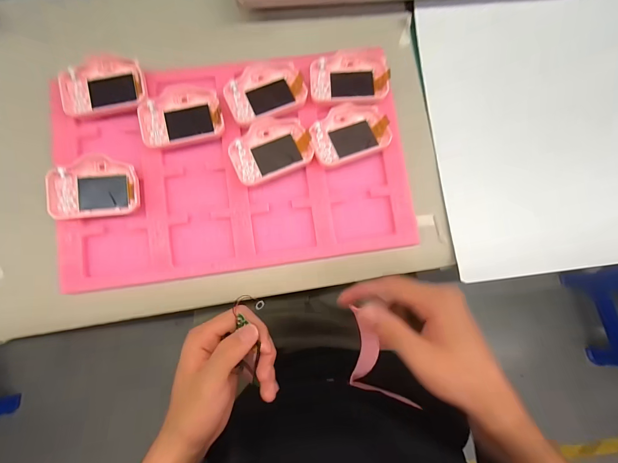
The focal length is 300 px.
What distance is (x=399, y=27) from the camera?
14.24 inches

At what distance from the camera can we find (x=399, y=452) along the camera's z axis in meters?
0.356

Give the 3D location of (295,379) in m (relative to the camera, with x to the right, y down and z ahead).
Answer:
(-0.018, 0.196, 0.400)

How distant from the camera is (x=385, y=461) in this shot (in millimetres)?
351

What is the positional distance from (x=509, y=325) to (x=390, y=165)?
46.60 inches

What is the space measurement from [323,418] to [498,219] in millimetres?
553

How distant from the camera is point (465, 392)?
0.759 ft

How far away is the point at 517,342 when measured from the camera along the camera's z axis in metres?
1.181

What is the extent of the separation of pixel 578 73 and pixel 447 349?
20.27 inches

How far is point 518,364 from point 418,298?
1287 mm

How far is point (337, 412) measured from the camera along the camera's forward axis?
38.4 centimetres

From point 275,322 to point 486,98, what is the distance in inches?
23.19

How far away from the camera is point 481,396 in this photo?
0.768 feet

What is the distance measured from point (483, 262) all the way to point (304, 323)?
51.2 centimetres

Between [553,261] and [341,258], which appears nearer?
[341,258]

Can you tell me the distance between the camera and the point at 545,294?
1.072m

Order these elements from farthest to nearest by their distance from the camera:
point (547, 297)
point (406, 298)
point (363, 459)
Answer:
point (547, 297) → point (363, 459) → point (406, 298)

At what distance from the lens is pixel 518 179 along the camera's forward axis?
60.7 cm

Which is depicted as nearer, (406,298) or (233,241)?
(406,298)

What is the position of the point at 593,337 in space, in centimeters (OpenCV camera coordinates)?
(93.2, 34.9, 99.4)

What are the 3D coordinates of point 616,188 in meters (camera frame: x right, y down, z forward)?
(0.462, -0.064, 0.455)

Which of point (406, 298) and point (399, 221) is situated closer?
point (406, 298)

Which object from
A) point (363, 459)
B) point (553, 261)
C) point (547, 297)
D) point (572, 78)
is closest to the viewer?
point (363, 459)
